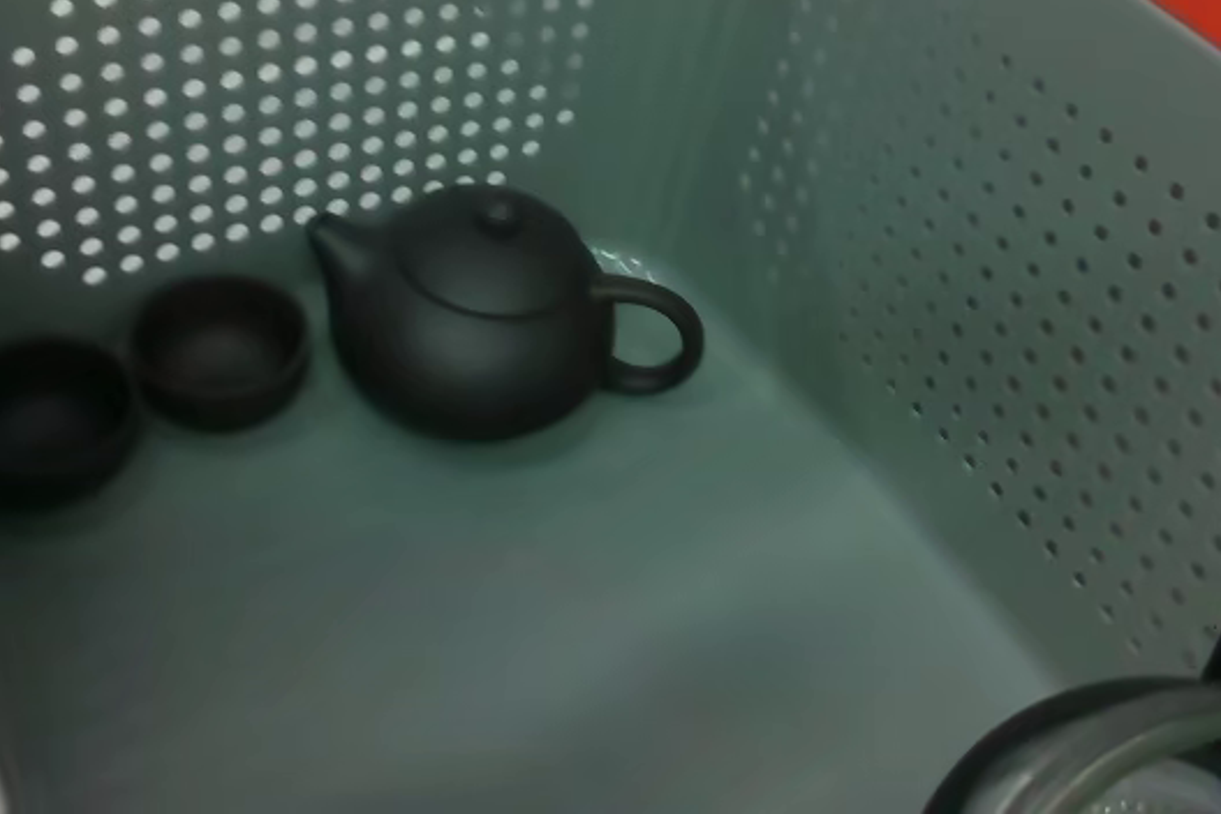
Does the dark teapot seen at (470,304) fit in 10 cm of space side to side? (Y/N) Y
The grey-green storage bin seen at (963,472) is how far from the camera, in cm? around 37.3 cm
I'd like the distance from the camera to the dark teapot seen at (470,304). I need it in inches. around 14.4 in
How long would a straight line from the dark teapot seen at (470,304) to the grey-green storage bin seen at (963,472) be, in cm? around 13.8 cm
